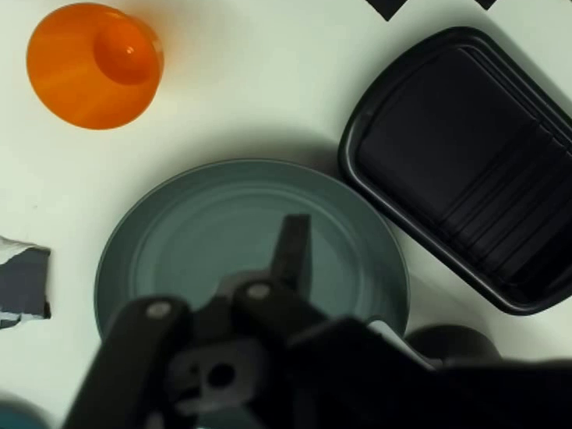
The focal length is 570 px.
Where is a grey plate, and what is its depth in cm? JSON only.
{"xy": [198, 230], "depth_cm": 47.0}
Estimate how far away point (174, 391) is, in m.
0.099
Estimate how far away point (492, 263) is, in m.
0.507
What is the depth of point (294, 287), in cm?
12.3
